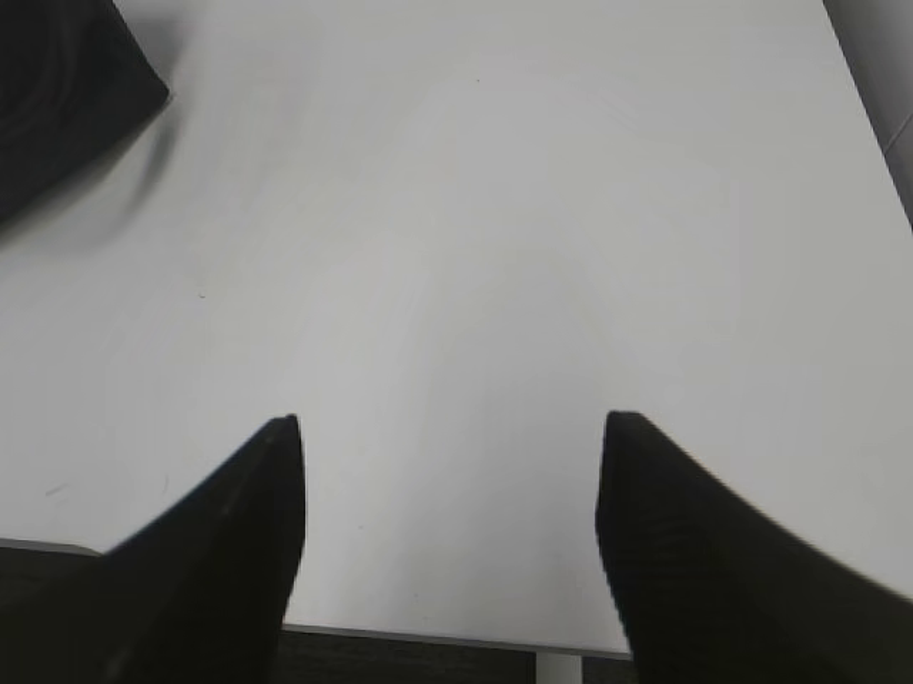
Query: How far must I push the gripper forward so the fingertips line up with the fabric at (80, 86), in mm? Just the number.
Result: 332
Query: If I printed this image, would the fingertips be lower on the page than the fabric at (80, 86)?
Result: yes
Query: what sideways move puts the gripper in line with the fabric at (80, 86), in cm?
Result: 20.9 to the left
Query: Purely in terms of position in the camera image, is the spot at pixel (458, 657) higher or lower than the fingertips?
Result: lower
